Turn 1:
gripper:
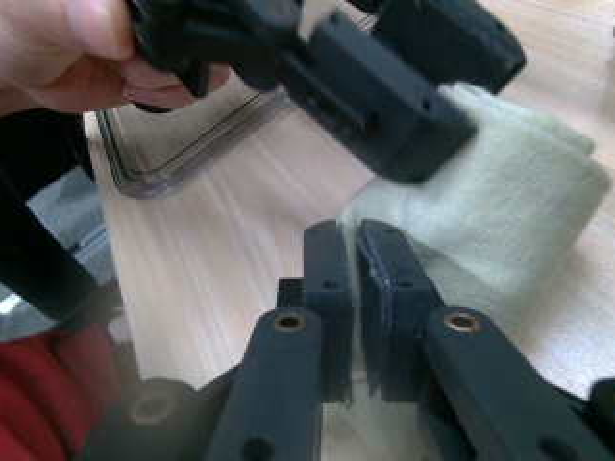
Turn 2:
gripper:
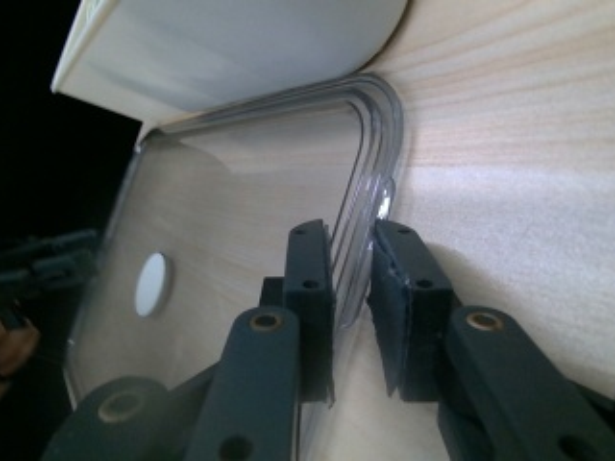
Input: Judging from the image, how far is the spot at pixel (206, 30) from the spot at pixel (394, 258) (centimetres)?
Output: 10.4
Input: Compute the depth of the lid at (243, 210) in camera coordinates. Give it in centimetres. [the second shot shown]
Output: 18.3
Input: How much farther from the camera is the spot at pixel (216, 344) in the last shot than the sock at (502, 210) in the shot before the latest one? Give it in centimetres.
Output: 9.2
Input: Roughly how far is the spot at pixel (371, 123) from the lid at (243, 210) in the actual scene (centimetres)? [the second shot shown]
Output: 7.6
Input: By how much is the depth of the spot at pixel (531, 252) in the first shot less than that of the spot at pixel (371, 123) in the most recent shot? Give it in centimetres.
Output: 5.1
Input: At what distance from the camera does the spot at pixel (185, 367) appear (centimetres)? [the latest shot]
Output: 18.6
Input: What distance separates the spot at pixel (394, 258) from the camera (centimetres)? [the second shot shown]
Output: 7.9
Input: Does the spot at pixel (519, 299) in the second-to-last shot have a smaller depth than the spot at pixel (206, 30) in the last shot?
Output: Yes
